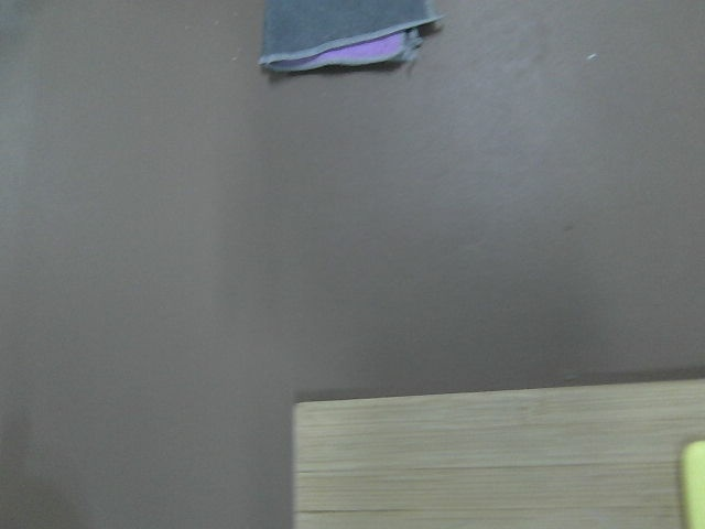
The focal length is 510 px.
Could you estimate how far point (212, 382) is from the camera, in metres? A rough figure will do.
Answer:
0.36 m.
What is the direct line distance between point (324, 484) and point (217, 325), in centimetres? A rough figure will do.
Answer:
13 cm.
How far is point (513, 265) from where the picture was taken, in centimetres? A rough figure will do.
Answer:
34 cm.
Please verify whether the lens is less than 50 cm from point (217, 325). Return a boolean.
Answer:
True
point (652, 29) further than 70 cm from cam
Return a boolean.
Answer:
False
